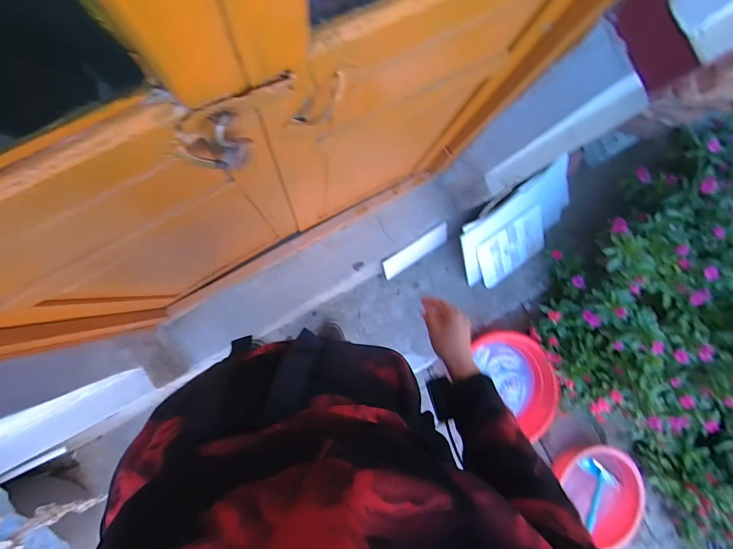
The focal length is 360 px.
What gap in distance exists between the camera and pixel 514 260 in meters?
1.514

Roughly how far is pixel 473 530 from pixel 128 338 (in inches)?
39.55

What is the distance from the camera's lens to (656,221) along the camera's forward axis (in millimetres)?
1149

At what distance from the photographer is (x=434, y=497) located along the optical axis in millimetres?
237

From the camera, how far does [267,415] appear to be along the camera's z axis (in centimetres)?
34.4

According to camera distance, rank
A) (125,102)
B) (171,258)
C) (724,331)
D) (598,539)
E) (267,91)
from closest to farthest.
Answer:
(125,102)
(267,91)
(171,258)
(724,331)
(598,539)

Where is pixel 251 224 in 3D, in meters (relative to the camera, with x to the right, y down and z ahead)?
(-0.350, -0.152, 1.108)

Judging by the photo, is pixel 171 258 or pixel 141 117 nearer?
pixel 141 117

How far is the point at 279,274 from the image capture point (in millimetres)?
1277

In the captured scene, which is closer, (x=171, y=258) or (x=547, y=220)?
(x=171, y=258)

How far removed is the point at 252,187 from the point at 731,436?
1.803 m

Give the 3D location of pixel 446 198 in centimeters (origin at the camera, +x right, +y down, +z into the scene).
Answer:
(29.2, -27.4, 132.2)

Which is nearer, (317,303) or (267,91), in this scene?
(267,91)

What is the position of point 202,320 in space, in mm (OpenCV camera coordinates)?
(-545, 154, 1209)

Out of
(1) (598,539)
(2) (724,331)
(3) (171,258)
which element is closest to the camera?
(3) (171,258)

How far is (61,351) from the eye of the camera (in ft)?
2.288

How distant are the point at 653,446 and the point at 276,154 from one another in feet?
5.787

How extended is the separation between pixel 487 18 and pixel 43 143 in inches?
20.31

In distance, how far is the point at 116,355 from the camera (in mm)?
878

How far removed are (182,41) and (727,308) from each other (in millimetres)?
1685

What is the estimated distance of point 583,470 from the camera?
4.903ft

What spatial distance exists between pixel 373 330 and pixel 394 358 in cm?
96.3

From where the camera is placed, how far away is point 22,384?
1.999ft
